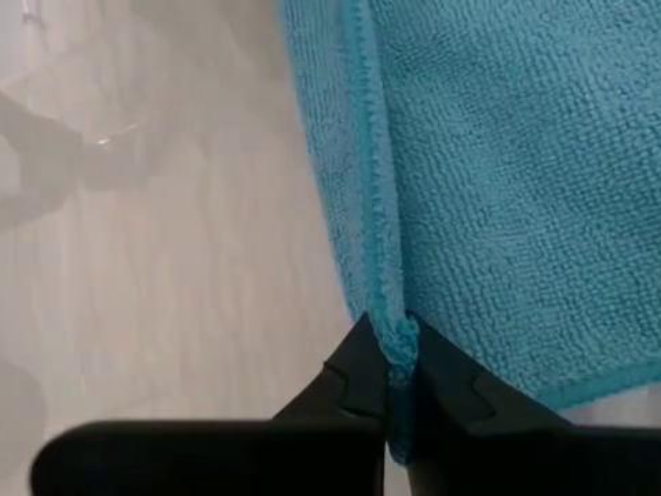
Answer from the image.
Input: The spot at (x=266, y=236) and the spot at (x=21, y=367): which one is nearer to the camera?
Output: spot at (x=266, y=236)
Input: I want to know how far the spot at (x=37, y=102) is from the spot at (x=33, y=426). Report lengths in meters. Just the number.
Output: 0.140
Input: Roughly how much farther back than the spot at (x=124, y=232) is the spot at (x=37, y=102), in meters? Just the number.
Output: 0.034
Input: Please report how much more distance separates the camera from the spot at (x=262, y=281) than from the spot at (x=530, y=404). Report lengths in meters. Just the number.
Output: 0.088
